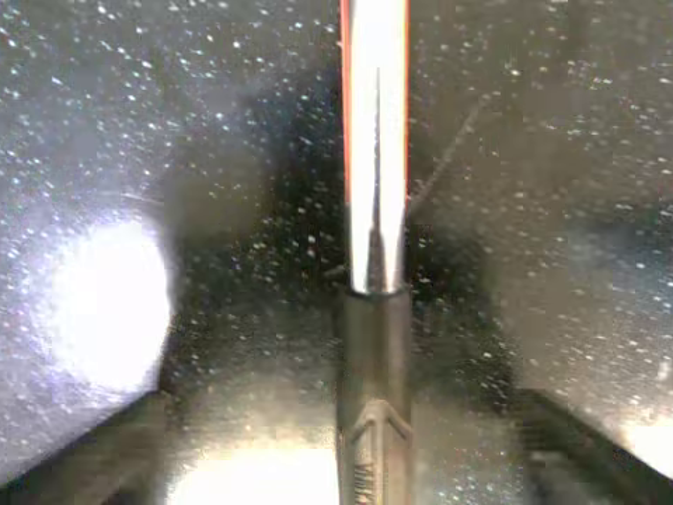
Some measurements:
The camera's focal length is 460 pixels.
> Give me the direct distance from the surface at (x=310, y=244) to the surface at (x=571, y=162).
About 0.048 m.
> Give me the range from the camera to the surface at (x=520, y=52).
That's 0.074 m.
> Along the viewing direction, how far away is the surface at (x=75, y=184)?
Approximately 0.081 m.
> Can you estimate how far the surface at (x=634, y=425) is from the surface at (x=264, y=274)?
About 0.082 m, straight-line.
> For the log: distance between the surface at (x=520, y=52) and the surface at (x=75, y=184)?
About 0.079 m.
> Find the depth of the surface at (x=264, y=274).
About 0.085 m from the camera.
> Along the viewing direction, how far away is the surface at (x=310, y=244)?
I'd estimate 0.084 m.
